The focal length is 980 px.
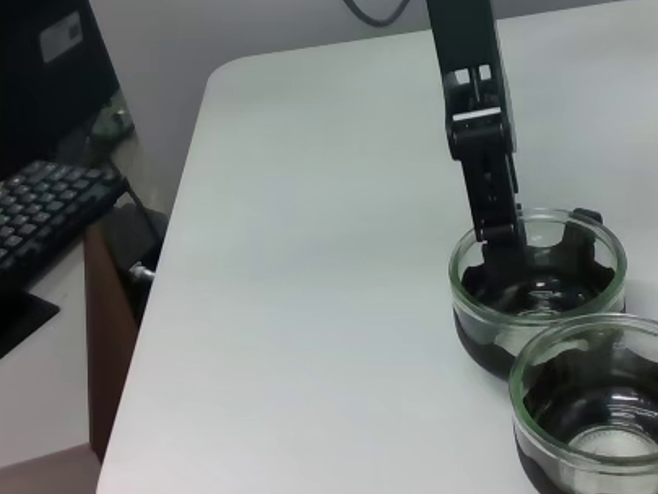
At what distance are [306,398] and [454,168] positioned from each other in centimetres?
18.7

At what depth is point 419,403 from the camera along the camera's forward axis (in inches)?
17.00

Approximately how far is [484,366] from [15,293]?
1.901ft

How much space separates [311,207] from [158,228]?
1044 mm

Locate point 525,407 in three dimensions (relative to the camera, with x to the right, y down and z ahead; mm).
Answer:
(75, 61, 373)

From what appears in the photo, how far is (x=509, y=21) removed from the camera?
0.698 meters

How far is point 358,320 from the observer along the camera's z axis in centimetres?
48.4

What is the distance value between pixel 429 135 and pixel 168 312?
0.652ft

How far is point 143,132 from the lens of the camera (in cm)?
86.6

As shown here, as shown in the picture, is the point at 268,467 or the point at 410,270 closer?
the point at 268,467

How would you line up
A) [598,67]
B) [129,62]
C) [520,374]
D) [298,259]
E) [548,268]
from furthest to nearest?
[129,62]
[598,67]
[298,259]
[548,268]
[520,374]

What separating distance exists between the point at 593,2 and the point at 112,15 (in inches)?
14.96

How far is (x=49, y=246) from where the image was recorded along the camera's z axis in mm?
924

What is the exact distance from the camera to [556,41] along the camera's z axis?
26.09 inches

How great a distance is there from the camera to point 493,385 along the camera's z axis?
17.00 inches

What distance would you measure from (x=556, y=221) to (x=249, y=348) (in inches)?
6.28

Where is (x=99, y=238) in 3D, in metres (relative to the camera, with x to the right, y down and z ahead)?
(-0.241, -0.010, 1.055)

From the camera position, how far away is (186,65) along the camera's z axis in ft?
2.682

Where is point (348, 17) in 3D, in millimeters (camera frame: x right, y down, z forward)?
(15, -182, 770)

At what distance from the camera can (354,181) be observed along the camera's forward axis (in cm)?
58.0

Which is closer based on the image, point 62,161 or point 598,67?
point 598,67

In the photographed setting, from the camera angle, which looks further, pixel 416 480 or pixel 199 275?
pixel 199 275

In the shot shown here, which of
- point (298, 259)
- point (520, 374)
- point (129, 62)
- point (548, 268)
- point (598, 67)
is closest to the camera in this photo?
point (520, 374)
